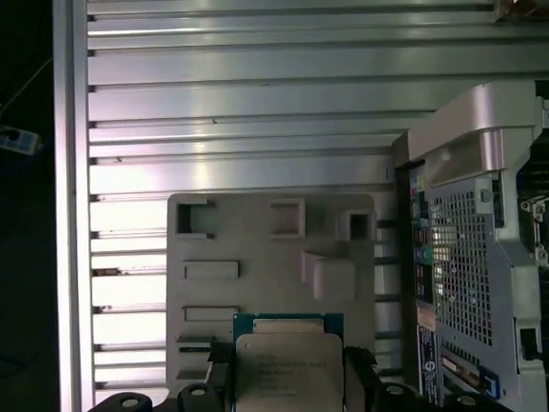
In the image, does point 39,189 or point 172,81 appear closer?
point 172,81

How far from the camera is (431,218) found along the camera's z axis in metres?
0.349

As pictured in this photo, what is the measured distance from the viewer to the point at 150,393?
381 millimetres

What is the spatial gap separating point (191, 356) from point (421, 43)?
0.421 metres

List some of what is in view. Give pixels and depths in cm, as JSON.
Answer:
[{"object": "grey tray", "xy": [267, 271], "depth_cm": 39.3}, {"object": "open computer case", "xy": [476, 223], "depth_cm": 27.7}, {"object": "slatted counter", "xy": [248, 98], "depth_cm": 41.3}, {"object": "cpu", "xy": [287, 369], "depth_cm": 14.7}]

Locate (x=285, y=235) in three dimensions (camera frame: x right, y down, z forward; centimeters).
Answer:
(1.1, 2.8, 35.9)

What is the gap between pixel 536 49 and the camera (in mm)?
430

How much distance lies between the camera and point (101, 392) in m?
0.383

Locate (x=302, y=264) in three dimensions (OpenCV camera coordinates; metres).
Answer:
(0.029, 0.061, 0.395)

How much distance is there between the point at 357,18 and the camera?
42.5 centimetres

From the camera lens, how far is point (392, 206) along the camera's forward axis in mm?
409

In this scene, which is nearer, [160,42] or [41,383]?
[160,42]

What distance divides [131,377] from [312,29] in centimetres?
42.4

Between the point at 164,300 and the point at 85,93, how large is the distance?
0.239 m

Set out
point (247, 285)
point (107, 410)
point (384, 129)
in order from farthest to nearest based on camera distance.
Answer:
point (384, 129)
point (247, 285)
point (107, 410)

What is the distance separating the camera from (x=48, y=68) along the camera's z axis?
1.239m

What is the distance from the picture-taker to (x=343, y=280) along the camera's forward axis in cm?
25.6

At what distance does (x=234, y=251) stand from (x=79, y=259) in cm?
16.6
